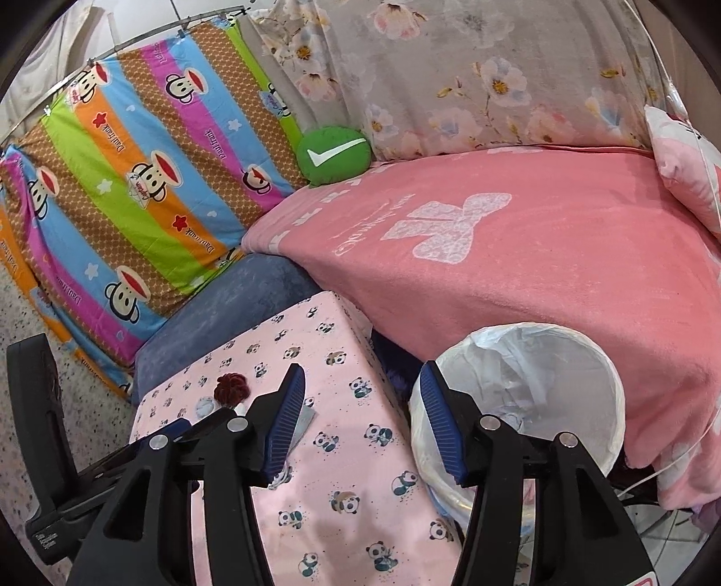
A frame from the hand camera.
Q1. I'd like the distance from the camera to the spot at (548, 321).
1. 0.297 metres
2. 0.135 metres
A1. 1.

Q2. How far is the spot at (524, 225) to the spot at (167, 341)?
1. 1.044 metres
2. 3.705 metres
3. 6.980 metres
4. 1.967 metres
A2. 1.

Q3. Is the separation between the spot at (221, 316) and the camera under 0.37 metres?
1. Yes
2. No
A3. 2.

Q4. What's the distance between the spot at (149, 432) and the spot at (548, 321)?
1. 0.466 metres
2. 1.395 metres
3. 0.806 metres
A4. 3.

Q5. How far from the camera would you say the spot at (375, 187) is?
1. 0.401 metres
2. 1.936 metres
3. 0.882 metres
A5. 3.

